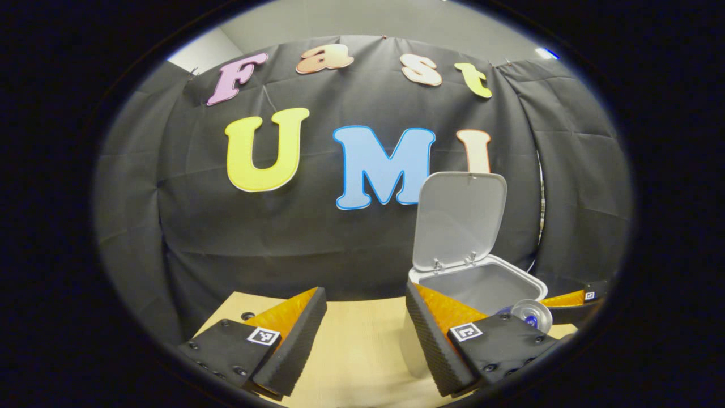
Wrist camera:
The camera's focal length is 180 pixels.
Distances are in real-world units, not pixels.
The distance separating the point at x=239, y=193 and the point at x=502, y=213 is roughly 80.9 cm.
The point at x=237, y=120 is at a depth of 53.0 cm.
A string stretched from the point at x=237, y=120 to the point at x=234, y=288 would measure 82.7 cm.
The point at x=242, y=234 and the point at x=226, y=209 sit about 13.3 cm from each other.
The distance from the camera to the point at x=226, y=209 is 56.5 cm.
